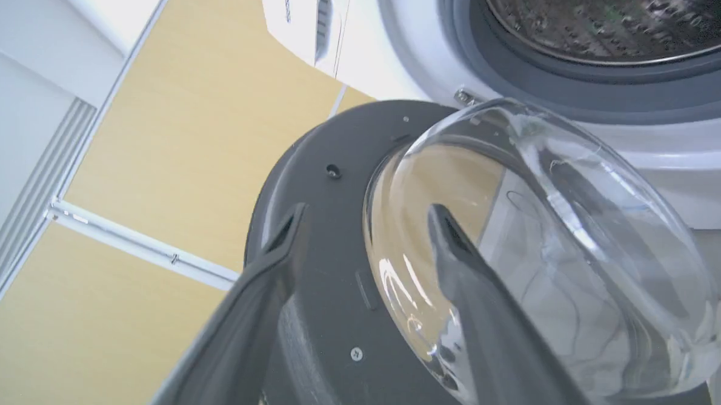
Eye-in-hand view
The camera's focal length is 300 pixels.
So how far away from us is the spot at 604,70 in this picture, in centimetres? 37 cm from the camera.
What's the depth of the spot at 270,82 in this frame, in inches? Roughly 36 in.
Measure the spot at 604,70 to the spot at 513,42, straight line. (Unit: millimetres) approx 122 mm
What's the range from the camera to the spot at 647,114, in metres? 0.32 m.
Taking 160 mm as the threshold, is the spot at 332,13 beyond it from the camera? yes
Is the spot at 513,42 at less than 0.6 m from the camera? yes
